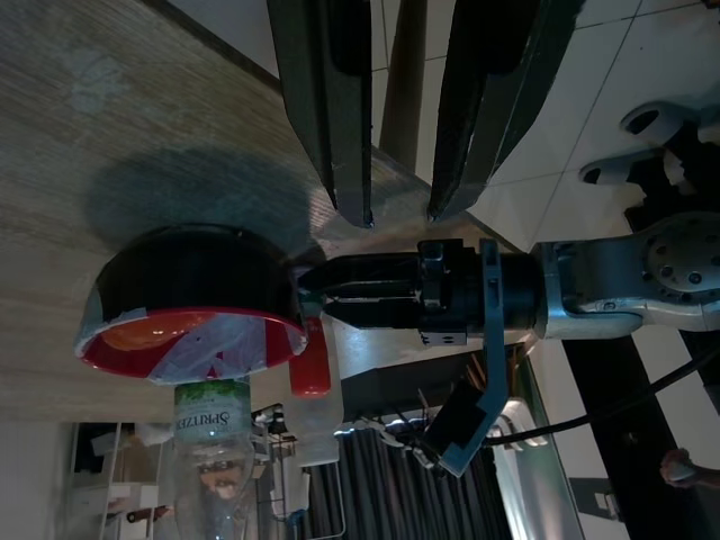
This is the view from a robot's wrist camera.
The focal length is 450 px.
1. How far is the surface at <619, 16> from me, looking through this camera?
101.1 cm.
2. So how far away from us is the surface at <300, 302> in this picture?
28.0 cm.
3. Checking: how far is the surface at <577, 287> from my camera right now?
25.2 cm.
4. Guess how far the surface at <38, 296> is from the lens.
29.2 cm.
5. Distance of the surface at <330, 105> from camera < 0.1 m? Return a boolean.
True
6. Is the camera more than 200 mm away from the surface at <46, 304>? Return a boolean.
True
